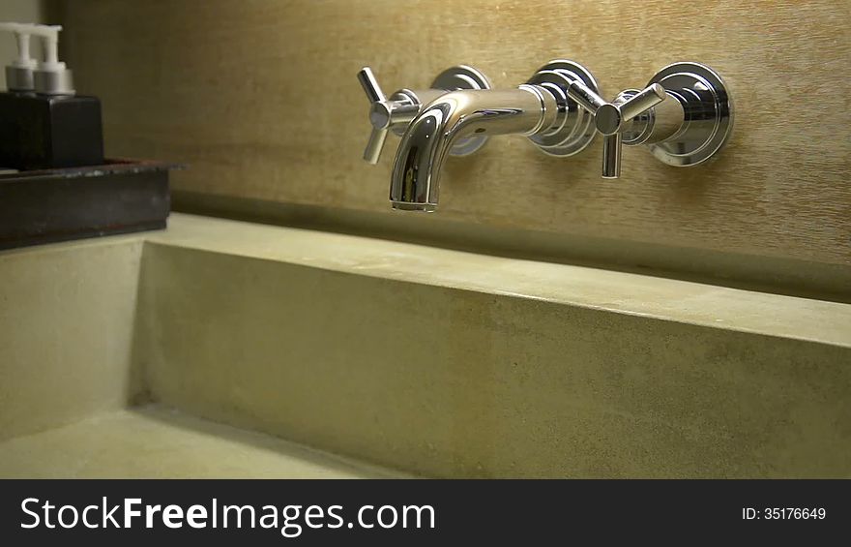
Input: narrower than 5.3 in, the round escutcheon plate at (697, 113)? (yes/no)
Output: Yes.
Input: Based on this photo, what's the distance between the lever faucet handle at (615, 117) and the faucet spout at (457, 127) in inches? No need to be exact. Digits only.
Output: 4
Input: For my lab report, what is the width of the faucet spout in inches? No need to be exact. Digits only.
Output: 1
Input: I'd like the real length of the white soap dispenser at (50, 64), please. (in inches) No need to be exact. Digits only.
Output: 2
